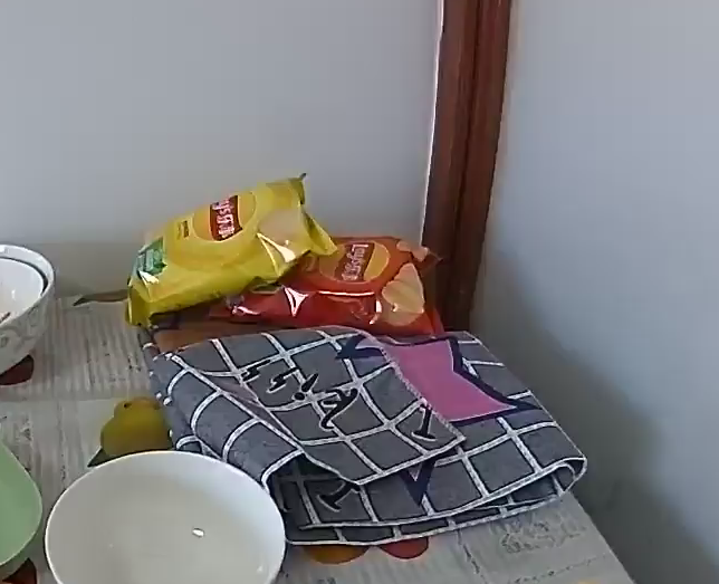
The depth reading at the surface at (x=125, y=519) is 35.0 cm.
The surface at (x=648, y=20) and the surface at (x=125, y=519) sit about 55.7 cm from each other.
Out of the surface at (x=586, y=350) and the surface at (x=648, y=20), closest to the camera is the surface at (x=648, y=20).
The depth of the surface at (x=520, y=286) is 73.1 cm.
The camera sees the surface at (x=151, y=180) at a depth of 66.2 cm.
